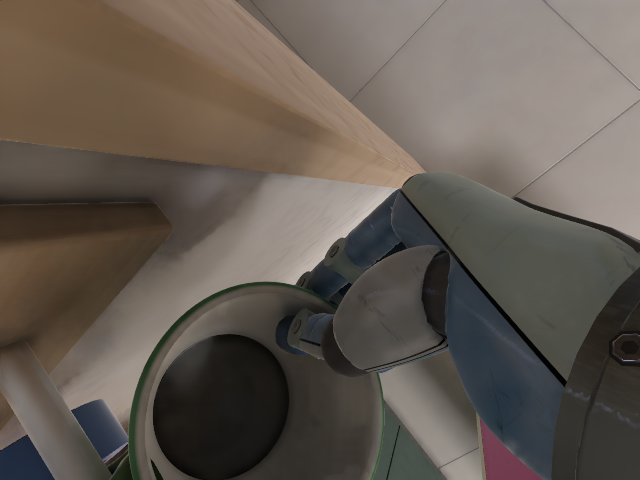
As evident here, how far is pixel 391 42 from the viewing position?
1192 millimetres

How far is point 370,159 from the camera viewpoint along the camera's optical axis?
9.78 inches

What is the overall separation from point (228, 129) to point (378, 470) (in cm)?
114.6

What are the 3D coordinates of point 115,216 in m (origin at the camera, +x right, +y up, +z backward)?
(-0.065, 0.007, -0.113)

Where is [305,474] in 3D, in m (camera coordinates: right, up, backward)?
(-0.006, -0.092, -0.140)

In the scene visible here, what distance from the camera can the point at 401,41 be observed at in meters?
1.18

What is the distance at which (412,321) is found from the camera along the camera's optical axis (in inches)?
3.02

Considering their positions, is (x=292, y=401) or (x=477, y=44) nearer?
(x=292, y=401)

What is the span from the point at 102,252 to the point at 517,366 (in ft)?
0.37

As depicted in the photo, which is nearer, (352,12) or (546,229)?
(546,229)

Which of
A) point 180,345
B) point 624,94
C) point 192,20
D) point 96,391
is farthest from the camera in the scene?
point 624,94

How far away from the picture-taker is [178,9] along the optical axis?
9.1 cm

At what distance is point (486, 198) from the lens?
8.4 centimetres

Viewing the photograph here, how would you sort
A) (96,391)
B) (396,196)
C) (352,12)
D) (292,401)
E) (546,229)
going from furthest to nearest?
(352,12)
(96,391)
(292,401)
(396,196)
(546,229)

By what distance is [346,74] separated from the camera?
49.42 inches

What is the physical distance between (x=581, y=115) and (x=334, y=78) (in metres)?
0.77

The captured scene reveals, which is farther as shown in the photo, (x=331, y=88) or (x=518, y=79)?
(x=518, y=79)

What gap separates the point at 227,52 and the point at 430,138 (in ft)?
3.89

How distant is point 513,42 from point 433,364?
3.486ft

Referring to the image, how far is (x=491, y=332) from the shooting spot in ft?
0.19

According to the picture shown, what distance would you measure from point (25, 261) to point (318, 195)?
21.9 cm

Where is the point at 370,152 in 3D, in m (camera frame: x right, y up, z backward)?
(0.033, 0.057, -0.233)

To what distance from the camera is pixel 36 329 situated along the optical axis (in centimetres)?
12.3
